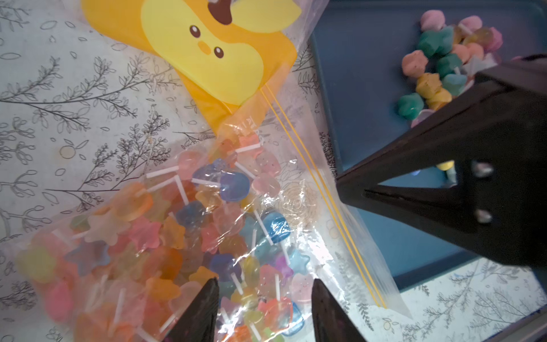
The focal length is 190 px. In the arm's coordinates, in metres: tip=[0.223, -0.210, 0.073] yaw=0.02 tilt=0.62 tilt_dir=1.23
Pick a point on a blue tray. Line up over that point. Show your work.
Blue tray: pixel (367, 32)
Going straight down, the gripper lands at: (251, 257)
Gap right in the image: about 0.117 m
Gap up in the image: about 0.194 m
Image right, in the arm's axes = (cos(yaw), sin(yaw)) = (cos(0.02), sin(0.02)) = (1.000, 0.020)
Image up, in the arm's axes = (-sin(yaw), cos(yaw)) = (-0.020, 1.000)
Move = gap right * image right + gap up * image up = 0.117 * (1.000, 0.020) + 0.194 * (-0.020, 1.000) = (0.113, 0.196) m
Target = tip + move = (0.223, -0.210) + (0.113, 0.196) = (0.336, -0.014) m
Length of the move = sqrt(0.113^2 + 0.196^2) = 0.226 m
Already lined up (within 0.02 m)? 0.226 >= 0.02, so no
